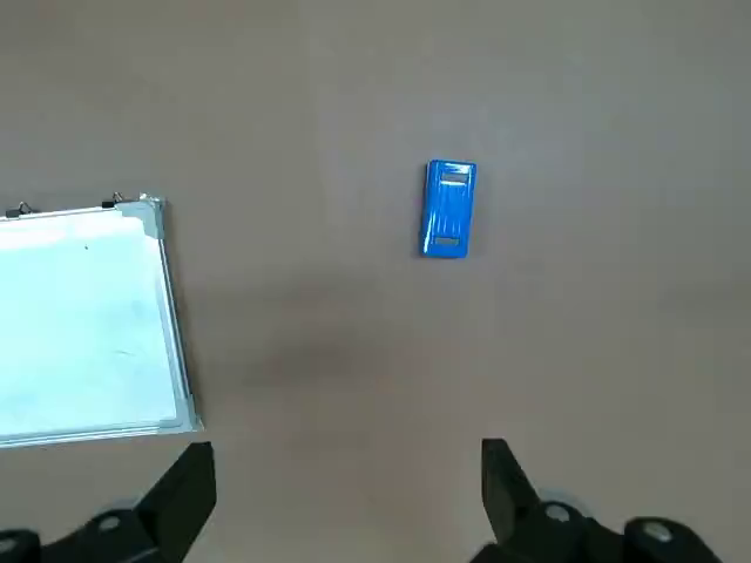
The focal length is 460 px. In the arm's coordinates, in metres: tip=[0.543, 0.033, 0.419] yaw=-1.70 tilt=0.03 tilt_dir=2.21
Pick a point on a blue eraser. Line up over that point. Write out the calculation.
Blue eraser: pixel (450, 181)
Going straight down, the gripper lands at: (378, 282)
Offset right in the image ≈ 0.081 m
Offset up in the image ≈ 0.119 m
Image right, in the arm's axes = (cos(yaw), sin(yaw)) = (cos(-1.70), sin(-1.70)) = (-0.129, -0.992)
Image up, in the arm's axes = (-sin(yaw), cos(yaw)) = (0.992, -0.129)
Move = offset right × image right + offset up × image up = 0.081 × (-0.129, -0.992) + 0.119 × (0.992, -0.129) = (0.108, -0.096) m
Target = tip + move = (0.543, 0.033) + (0.108, -0.096) = (0.651, -0.063) m
Distance to move = √(0.108² + (-0.096)²) = 0.144 m
Lined up to begin with (within 0.02 m)? 0.144 ≥ 0.02, so no
